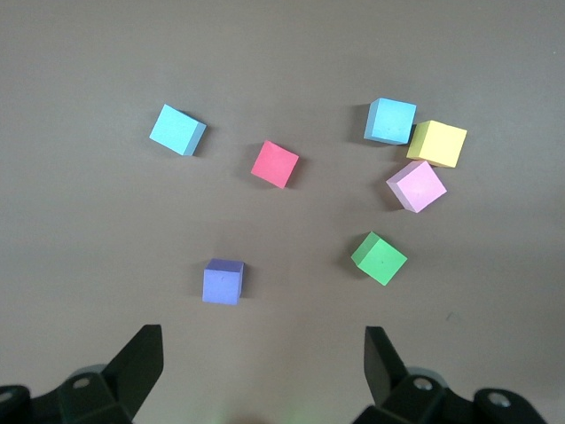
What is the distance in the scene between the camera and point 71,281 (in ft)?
2.131

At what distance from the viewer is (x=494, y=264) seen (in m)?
0.636

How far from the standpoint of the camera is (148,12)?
0.578 metres

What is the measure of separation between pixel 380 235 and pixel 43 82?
2.147 feet

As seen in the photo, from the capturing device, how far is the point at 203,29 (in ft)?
1.905

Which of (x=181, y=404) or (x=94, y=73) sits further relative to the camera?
(x=181, y=404)

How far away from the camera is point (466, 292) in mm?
644

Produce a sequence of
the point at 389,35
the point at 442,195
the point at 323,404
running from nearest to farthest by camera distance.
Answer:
1. the point at 389,35
2. the point at 442,195
3. the point at 323,404

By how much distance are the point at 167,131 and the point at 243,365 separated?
460mm

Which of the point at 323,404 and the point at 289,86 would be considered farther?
the point at 323,404

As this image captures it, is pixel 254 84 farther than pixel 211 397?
No

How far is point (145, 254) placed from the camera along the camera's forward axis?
64.0cm

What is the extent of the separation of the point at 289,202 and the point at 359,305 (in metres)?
0.239

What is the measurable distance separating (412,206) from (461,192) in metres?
0.127

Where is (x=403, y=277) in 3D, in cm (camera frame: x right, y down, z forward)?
(22.7, 12.3, 64.3)

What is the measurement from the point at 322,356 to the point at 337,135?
16.63 inches

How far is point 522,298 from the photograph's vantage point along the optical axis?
25.32 inches

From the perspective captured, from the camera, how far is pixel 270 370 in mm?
673

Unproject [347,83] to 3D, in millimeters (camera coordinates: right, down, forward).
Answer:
(112, -221, 592)

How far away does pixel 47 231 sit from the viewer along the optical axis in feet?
2.083

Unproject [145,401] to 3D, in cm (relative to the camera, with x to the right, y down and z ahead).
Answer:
(-27.6, 38.3, 68.7)

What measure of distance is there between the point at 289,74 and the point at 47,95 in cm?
42.3

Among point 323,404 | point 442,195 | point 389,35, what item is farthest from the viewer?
point 323,404
